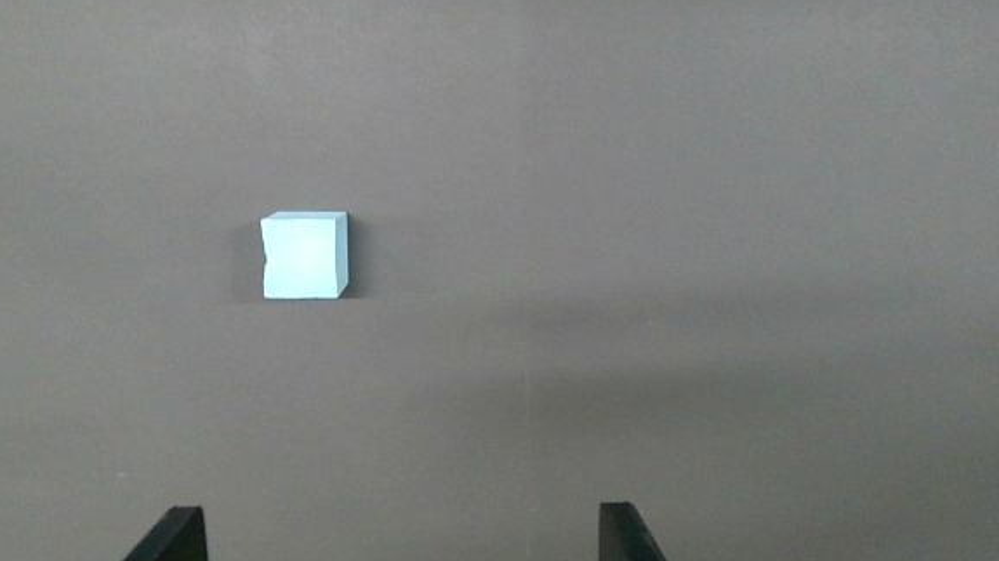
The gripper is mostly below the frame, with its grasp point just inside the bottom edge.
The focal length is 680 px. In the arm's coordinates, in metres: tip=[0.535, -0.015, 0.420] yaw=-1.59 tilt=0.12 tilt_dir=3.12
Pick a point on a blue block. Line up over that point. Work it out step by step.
Blue block: at (306, 242)
Going straight down, the gripper lands at: (436, 264)
Offset right in the image ≈ -0.101 m
Offset up in the image ≈ 0.028 m
Image right, in the arm's axes = (cos(yaw), sin(yaw)) = (cos(-1.59), sin(-1.59)) = (-0.019, -1.000)
Image up, in the arm's axes = (-sin(yaw), cos(yaw)) = (1.000, -0.019)
Move = offset right × image right + offset up × image up = -0.101 × (-0.019, -1.000) + 0.028 × (1.000, -0.019) = (0.030, 0.100) m
New position = tip + move = (0.535, -0.015) + (0.030, 0.100) = (0.565, 0.085) m
Length of the move = √(0.030² + 0.100²) = 0.104 m
Lined up to begin with (within 0.02 m)? 0.104 ≥ 0.02, so no
